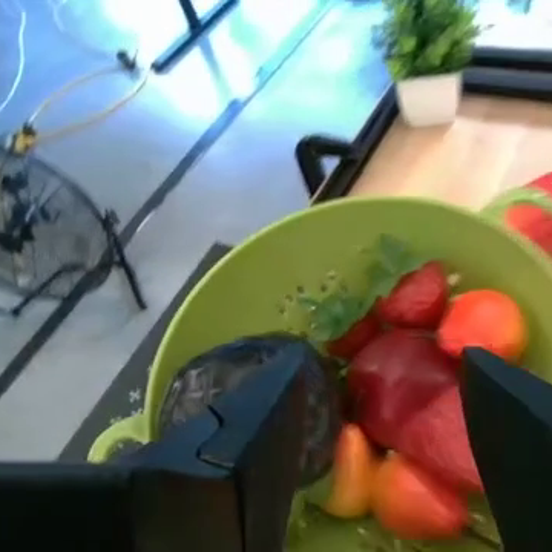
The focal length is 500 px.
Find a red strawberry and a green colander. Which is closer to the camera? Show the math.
Red strawberry: pixel (413, 307), depth ~ 19.7 cm
Green colander: pixel (307, 250), depth ~ 22.0 cm
Comparison: 19.7 < 22.0
Closer to the camera: red strawberry
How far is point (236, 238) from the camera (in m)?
1.719
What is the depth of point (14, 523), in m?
0.036
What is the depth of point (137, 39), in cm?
284.0
